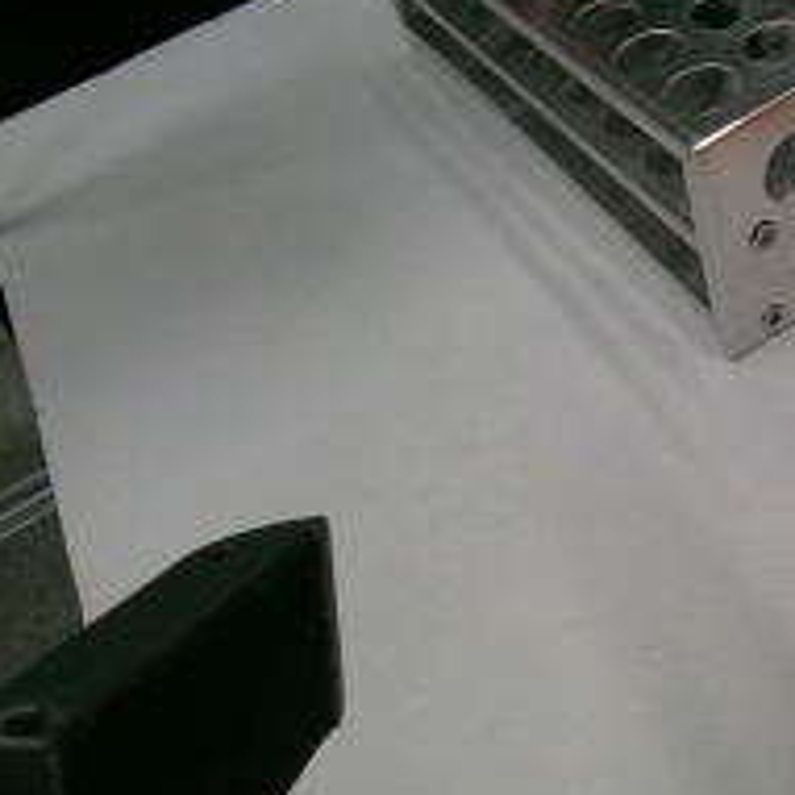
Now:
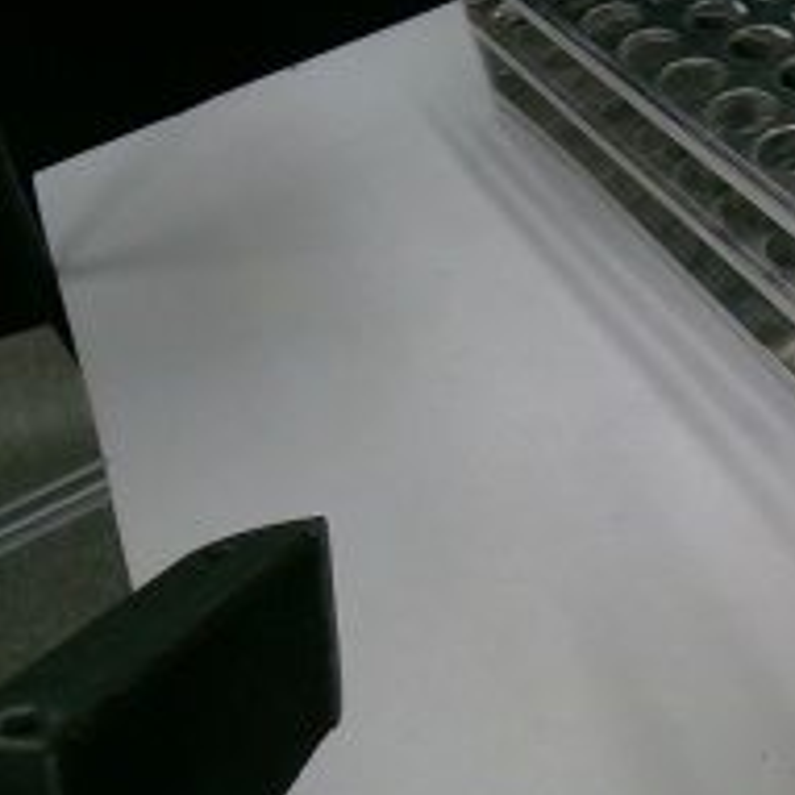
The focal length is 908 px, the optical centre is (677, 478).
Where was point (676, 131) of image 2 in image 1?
[550, 47]
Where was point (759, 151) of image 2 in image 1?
[619, 57]
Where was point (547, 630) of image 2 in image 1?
[449, 540]
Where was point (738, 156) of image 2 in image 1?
[600, 63]
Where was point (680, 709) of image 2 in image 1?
[571, 605]
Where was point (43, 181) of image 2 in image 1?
out of view
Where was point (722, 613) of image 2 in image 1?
[613, 514]
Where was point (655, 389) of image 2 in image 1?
[558, 308]
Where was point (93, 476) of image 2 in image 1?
hidden
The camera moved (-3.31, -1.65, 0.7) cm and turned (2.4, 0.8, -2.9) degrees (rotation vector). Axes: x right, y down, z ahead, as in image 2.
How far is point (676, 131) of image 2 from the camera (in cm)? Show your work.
Match in image 1: (550, 47)
Lens distortion: small
With the camera's turn undone = (550, 47) rotated by (-2.4, -0.8, 2.9) degrees = (560, 86)
Parallax in x = 560 - 676 = -116 px
Pixels from centre = 560 - 677 = -117 px
Depth = (focal length * move right - pixels from centre * move ahead) / parallax = (908 * (-3.31) - (-117) * 0.7) / (-116) = (-3005.48 - (-81.9)) / (-116) = -2923.58 / (-116) = 25.2 cm
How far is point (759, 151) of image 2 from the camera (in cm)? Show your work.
Match in image 1: (619, 57)
Lens distortion: small
With the camera's turn undone = (619, 57) rotated by (-2.4, -0.8, 2.9) degrees = (627, 99)
Parallax in x = 627 - 759 = -132 px
Pixels from centre = 627 - 677 = -50 px
Depth = (focal length * move right - pixels from centre * move ahead) / parallax = (908 * (-3.31) - (-50) * 0.7) / (-132) = (-3005.48 - (-35)) / (-132) = -2970.48 / (-132) = 22.5 cm
